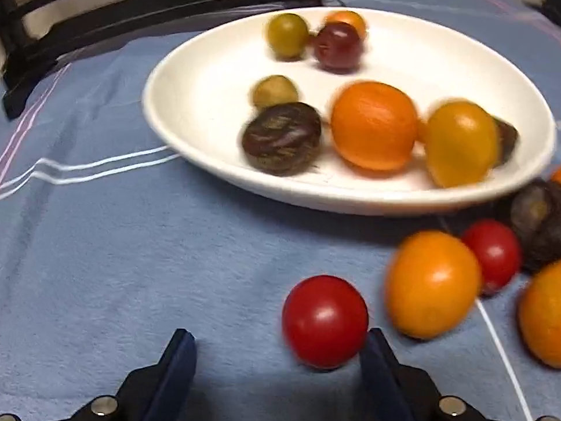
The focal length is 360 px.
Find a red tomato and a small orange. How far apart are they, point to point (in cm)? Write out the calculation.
Red tomato: pixel (325, 316), depth ≈ 10.7 cm
Small orange: pixel (373, 119), depth ≈ 14.2 cm
Difference in the image plane ≈ 8.0 cm
Depth difference = 14.2 - 10.7 = 3.5 cm
Total distance = √(difference in the image plane² + depth difference²) = √(8.0² + 3.5²) = 8.7 cm
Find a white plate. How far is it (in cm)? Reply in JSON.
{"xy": [196, 93], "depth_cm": 21.9}
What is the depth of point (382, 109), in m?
0.141
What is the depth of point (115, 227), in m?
0.166
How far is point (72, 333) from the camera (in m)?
0.131
